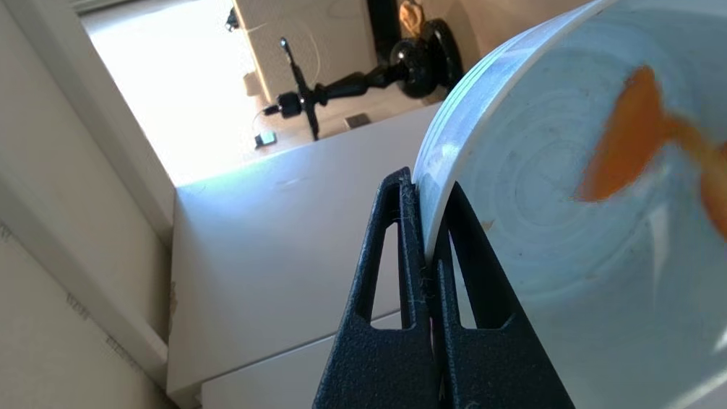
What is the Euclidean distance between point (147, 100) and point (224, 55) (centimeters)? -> 43.0 cm
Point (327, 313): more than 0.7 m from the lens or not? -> no
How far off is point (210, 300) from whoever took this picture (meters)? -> 0.528 m
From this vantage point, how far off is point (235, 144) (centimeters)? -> 176.3 cm
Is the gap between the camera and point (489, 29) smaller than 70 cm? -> no
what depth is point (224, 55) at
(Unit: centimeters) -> 229.8 cm
